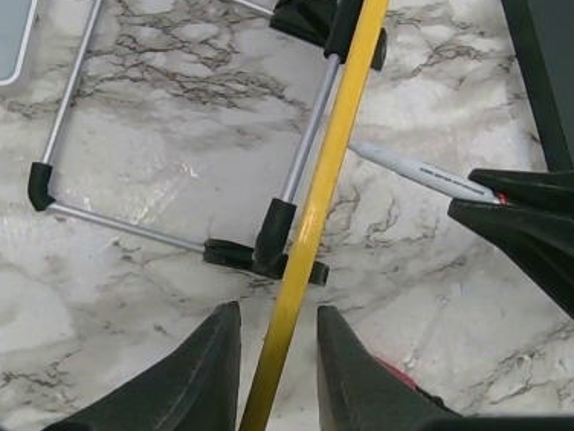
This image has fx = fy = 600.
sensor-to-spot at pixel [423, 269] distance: 376 millimeters
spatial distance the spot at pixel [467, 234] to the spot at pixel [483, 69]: 110 millimeters
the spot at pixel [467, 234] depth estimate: 384 millimeters
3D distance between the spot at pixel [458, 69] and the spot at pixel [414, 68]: 31 millimeters
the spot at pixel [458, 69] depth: 391 millimeters
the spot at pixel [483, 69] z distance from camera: 395 millimeters
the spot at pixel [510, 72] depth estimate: 399 millimeters
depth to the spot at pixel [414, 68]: 385 millimeters
